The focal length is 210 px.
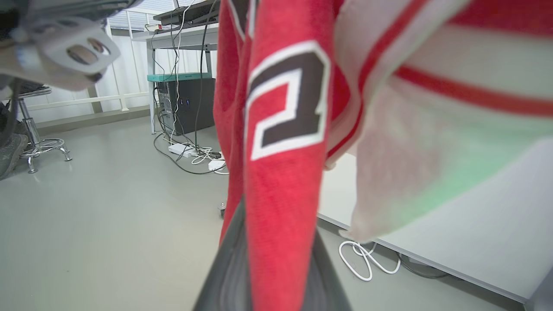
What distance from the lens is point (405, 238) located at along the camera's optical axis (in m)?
0.647

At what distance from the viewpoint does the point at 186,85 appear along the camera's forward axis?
6.065ft

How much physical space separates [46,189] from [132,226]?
70.6 cm

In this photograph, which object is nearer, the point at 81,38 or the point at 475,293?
the point at 81,38

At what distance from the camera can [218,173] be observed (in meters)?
1.271

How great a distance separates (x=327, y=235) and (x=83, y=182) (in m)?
1.338

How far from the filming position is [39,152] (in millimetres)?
1480

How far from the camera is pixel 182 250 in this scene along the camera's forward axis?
2.441ft

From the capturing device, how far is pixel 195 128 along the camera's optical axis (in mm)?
2014

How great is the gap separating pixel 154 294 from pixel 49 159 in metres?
1.577

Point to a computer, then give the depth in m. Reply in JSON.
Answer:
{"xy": [185, 104], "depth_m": 1.890}

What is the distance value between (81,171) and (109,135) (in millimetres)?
761

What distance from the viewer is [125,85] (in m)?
2.428

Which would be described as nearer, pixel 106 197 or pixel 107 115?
pixel 106 197

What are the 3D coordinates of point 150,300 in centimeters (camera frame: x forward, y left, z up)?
(58.0, 34.8, -41.1)

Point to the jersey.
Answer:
(281, 130)

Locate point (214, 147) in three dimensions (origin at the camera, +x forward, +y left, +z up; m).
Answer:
(1.730, 0.485, 0.060)

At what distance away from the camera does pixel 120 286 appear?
2.026ft
